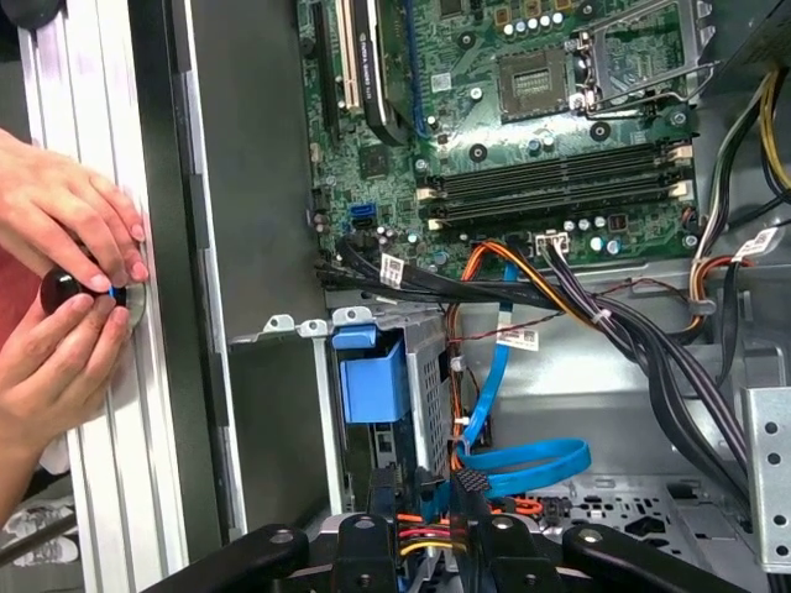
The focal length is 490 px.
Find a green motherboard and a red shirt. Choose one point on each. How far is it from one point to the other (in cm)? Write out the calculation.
Green motherboard: pixel (492, 151), depth ≈ 32.1 cm
Red shirt: pixel (20, 283), depth ≈ 56.0 cm
Offset in the image plane ≈ 50.1 cm
Depth offset = 56.0 - 32.1 = 23.9 cm
Straight-line distance = √(offset in the image plane² + depth offset²) = √(50.1² + 23.9²) = 55.5 cm
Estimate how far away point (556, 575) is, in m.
0.090
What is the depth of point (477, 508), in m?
0.127
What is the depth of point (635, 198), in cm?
28.9
